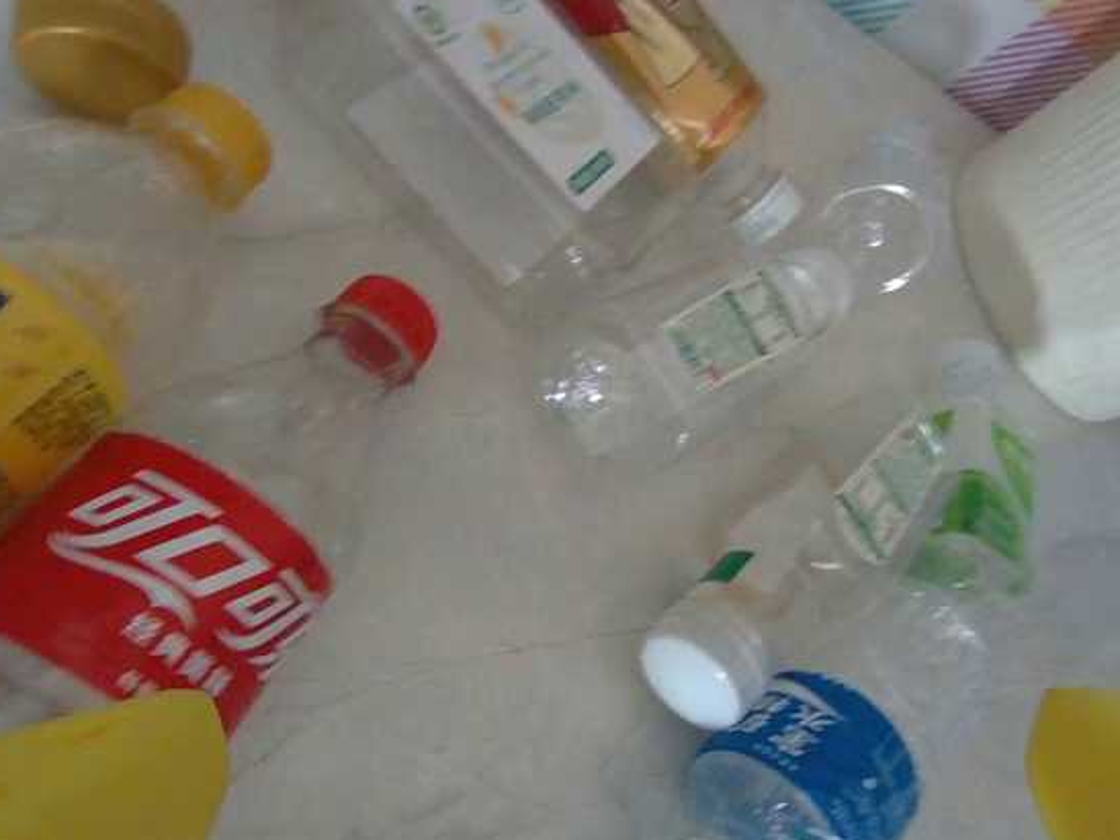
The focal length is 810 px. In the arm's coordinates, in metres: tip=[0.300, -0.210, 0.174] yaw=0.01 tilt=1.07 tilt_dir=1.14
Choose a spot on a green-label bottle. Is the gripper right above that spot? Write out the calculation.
Green-label bottle: pixel (938, 496)
Going straight down, the gripper lands at: (252, 783)
Gap right in the picture: about 0.227 m
Gap up in the picture: about 0.110 m
Picture right, in the arm's axes = (cos(yaw), sin(yaw)) = (cos(0.01), sin(0.01)) = (1.000, 0.010)
Picture up, in the arm's axes = (-sin(yaw), cos(yaw)) = (-0.010, 1.000)
Move = gap right * picture right + gap up * picture up = 0.227 * (1.000, 0.010) + 0.110 * (-0.010, 1.000) = (0.226, 0.112) m
New position = tip + move = (0.300, -0.210) + (0.226, 0.112) = (0.526, -0.098) m
Distance to move = sqrt(0.226^2 + 0.112^2) = 0.252 m
Lined up (within 0.02 m)? 0.252 >= 0.02, so no
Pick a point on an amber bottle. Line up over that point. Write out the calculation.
Amber bottle: pixel (670, 60)
Going straight down, the gripper lands at: (252, 783)
Gap right in the picture: about 0.088 m
Gap up in the picture: about 0.257 m
Picture right, in the arm's axes = (cos(yaw), sin(yaw)) = (cos(0.01), sin(0.01)) = (1.000, 0.010)
Picture up, in the arm's axes = (-sin(yaw), cos(yaw)) = (-0.010, 1.000)
Move = gap right * picture right + gap up * picture up = 0.088 * (1.000, 0.010) + 0.257 * (-0.010, 1.000) = (0.085, 0.258) m
New position = tip + move = (0.300, -0.210) + (0.085, 0.258) = (0.385, 0.048) m
Distance to move = sqrt(0.085^2 + 0.258^2) = 0.272 m
Lined up already (within 0.02 m)? 0.272 >= 0.02, so no
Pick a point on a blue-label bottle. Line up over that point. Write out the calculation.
Blue-label bottle: pixel (805, 783)
Going straight down, the gripper lands at: (252, 783)
Gap right in the picture: about 0.138 m
Gap up in the picture: about 0.002 m
Picture right, in the arm's axes = (cos(yaw), sin(yaw)) = (cos(0.01), sin(0.01)) = (1.000, 0.010)
Picture up, in the arm's axes = (-sin(yaw), cos(yaw)) = (-0.010, 1.000)
Move = gap right * picture right + gap up * picture up = 0.138 * (1.000, 0.010) + 0.002 * (-0.010, 1.000) = (0.138, 0.003) m
New position = tip + move = (0.300, -0.210) + (0.138, 0.003) = (0.438, -0.207) m
Distance to move = sqrt(0.138^2 + 0.003^2) = 0.138 m
Lined up already (within 0.02 m)? 0.138 >= 0.02, so no
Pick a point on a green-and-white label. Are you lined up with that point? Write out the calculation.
Green-and-white label: pixel (725, 334)
Going straight down, the gripper lands at: (252, 783)
Gap right in the picture: about 0.109 m
Gap up in the picture: about 0.141 m
Picture right, in the arm's axes = (cos(yaw), sin(yaw)) = (cos(0.01), sin(0.01)) = (1.000, 0.010)
Picture up, in the arm's axes = (-sin(yaw), cos(yaw)) = (-0.010, 1.000)
Move = gap right * picture right + gap up * picture up = 0.109 * (1.000, 0.010) + 0.141 * (-0.010, 1.000) = (0.108, 0.142) m
New position = tip + move = (0.300, -0.210) + (0.108, 0.142) = (0.408, -0.068) m
Distance to move = sqrt(0.108^2 + 0.142^2) = 0.178 m
Lined up (within 0.02 m)? 0.178 >= 0.02, so no
